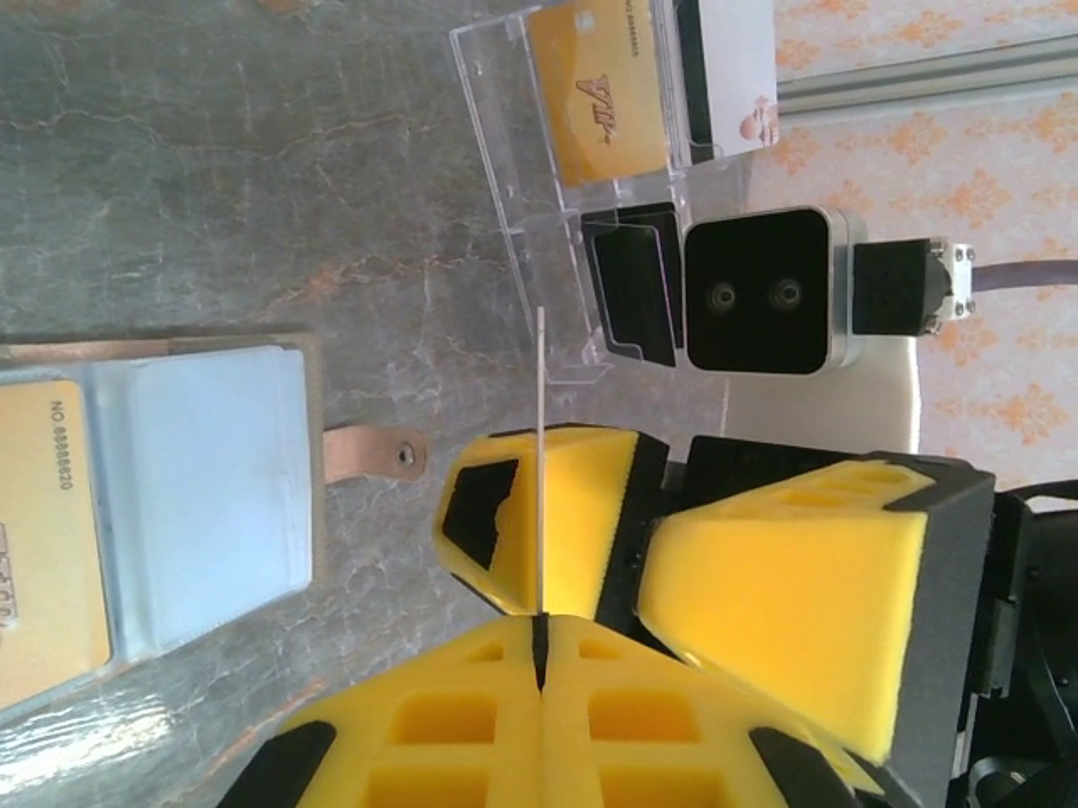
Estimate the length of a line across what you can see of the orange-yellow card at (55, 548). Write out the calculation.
Actual span ≈ 8.6 cm
Endpoints: (55, 381), (55, 685)
Span in pixels = 685 - 381 = 304 px
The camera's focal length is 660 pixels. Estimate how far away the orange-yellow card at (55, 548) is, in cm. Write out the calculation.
Depth = focal length × actual span / span in pixels = 660 × 8.6 / 304 = 18.7 cm
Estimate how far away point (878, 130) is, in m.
0.73
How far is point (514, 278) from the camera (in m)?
0.37
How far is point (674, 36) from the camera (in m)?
0.33
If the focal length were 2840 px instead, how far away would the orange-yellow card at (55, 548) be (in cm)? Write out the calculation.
Depth = focal length × actual span / span in pixels = 2840 × 8.6 / 304 = 80.3 cm
